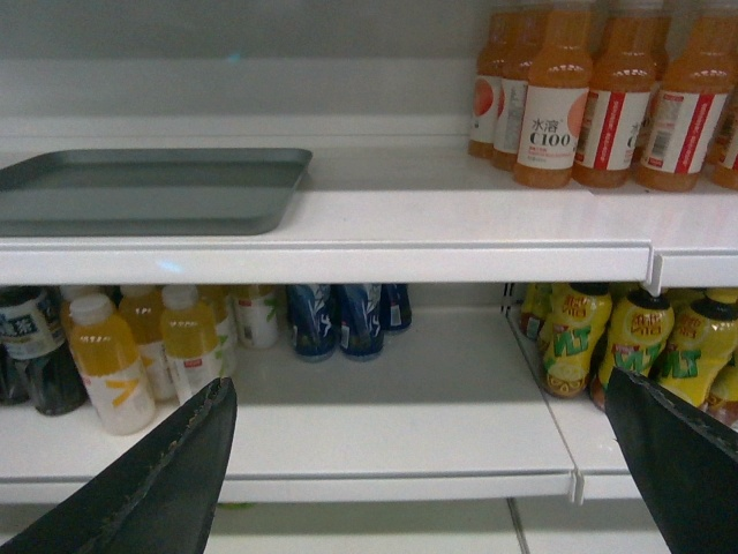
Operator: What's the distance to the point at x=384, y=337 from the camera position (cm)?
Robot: 77.4 cm.
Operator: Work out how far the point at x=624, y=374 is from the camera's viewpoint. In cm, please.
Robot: 9.8 cm.
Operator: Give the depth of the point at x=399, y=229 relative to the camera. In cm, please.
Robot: 42.2 cm.
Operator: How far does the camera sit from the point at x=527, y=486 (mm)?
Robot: 550 mm.
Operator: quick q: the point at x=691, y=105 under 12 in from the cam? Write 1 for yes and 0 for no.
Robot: 0
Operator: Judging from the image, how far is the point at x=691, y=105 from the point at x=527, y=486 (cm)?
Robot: 46.4 cm.
